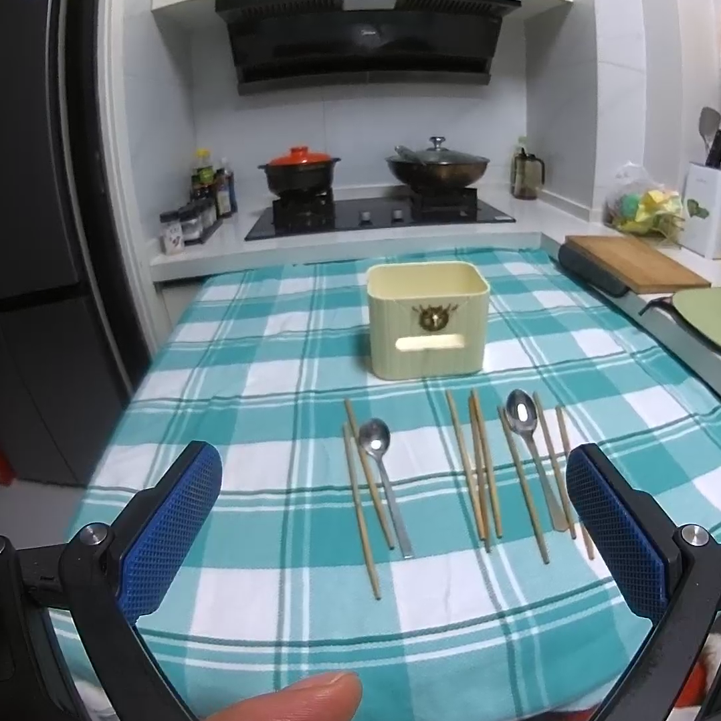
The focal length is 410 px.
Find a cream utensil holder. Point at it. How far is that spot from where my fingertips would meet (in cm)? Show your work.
Where the fingertips would meet: at (390, 436), depth ≈ 13.1 cm
Cream utensil holder: at (427, 320), depth ≈ 52.8 cm
Forward = object depth - fingertip depth = 52.8 - 13.1 = 39.7 cm
Right of the fingertips ≈ 4.7 cm
Down from the fingertips ≈ -4.6 cm
Total distance = √(forward² + right² + down²) = √(39.7² + 4.7² + (-4.6)²) = 40.2 cm
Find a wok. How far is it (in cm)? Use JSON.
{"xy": [437, 164], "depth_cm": 108.2}
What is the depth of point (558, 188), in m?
1.287
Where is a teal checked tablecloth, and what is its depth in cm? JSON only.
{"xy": [275, 368], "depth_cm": 60.1}
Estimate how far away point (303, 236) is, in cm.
103.7
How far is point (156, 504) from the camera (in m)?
0.075
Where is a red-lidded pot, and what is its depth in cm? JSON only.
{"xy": [299, 166], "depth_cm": 108.5}
